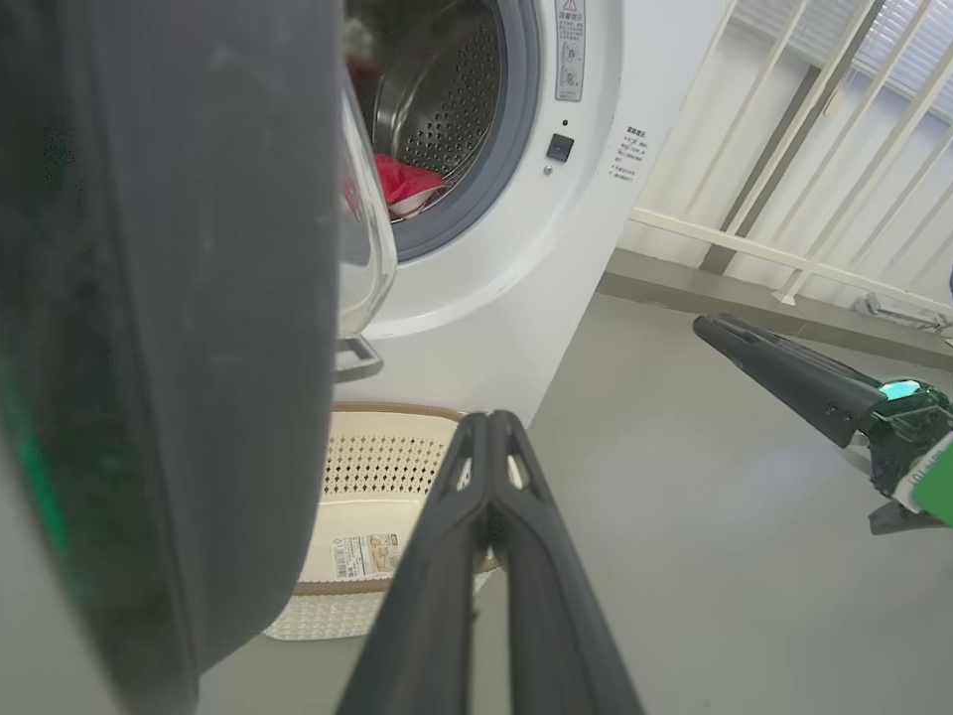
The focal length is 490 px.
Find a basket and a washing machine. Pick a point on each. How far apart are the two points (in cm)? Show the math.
Basket: pixel (389, 438), depth: about 60.1 cm
Washing machine: pixel (521, 92), depth: about 41.7 cm
Difference in the image plane: about 36.4 cm
Depth difference = 60.1 - 41.7 = 18.4 cm
Straight-line distance = sqrt(difference in the image plane^2 + depth difference^2) = sqrt(36.4^2 + 18.4^2) = 40.8 cm
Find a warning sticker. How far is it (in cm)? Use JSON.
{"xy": [366, 554], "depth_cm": 56.1}
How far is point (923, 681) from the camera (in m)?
0.620
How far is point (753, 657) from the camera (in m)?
0.589
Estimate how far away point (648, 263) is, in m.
1.454
